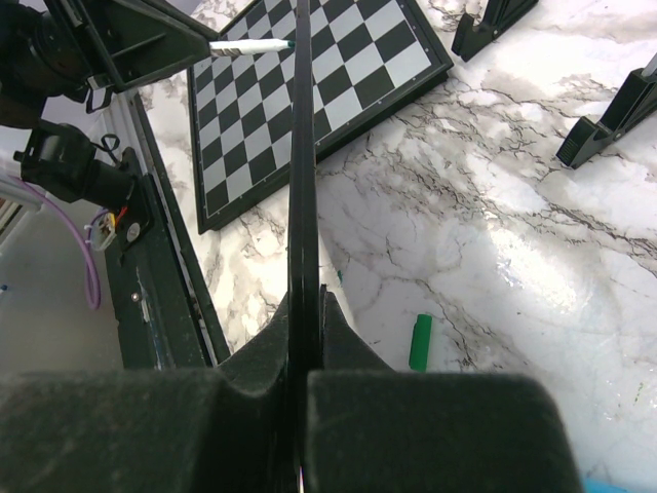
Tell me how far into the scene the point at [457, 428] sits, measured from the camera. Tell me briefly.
Approximately 3.1 cm.
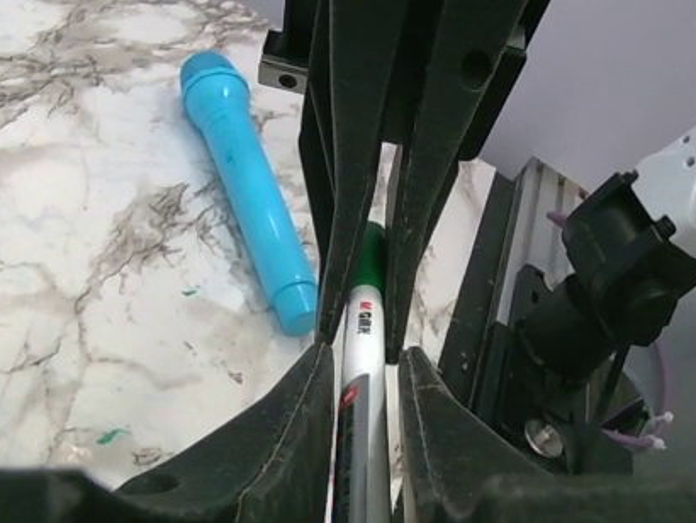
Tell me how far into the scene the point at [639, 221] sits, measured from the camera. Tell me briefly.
Approximately 40.4 cm.
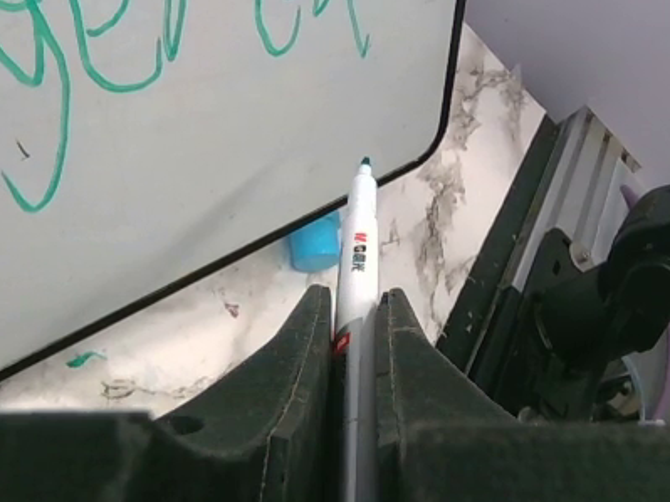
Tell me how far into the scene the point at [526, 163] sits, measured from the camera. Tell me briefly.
Approximately 57.3 cm.
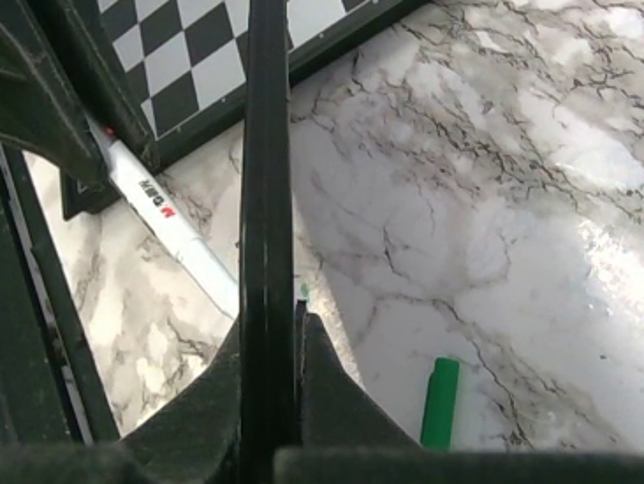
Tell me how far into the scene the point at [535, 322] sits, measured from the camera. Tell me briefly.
Approximately 29.7 cm.
